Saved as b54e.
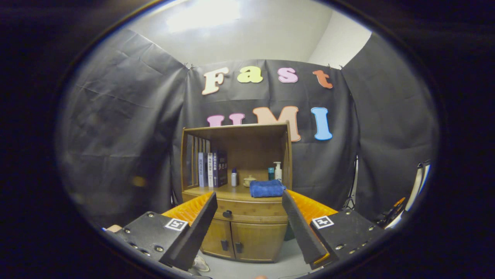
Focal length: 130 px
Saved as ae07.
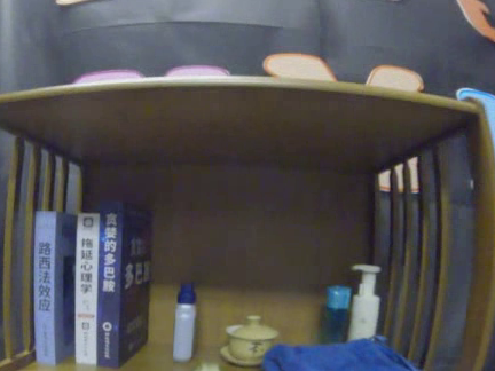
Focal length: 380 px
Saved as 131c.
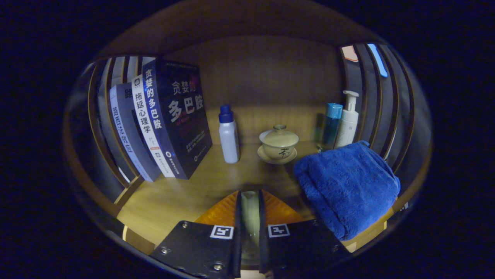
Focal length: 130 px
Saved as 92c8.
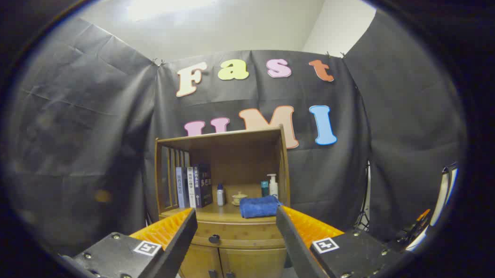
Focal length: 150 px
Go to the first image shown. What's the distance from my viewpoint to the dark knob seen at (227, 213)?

45.4cm

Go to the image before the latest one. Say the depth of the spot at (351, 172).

13.4cm

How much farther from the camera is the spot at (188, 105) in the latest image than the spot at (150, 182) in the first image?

41.3cm

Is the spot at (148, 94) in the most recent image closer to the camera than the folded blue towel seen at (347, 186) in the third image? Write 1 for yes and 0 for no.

0

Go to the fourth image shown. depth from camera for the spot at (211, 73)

113.0cm

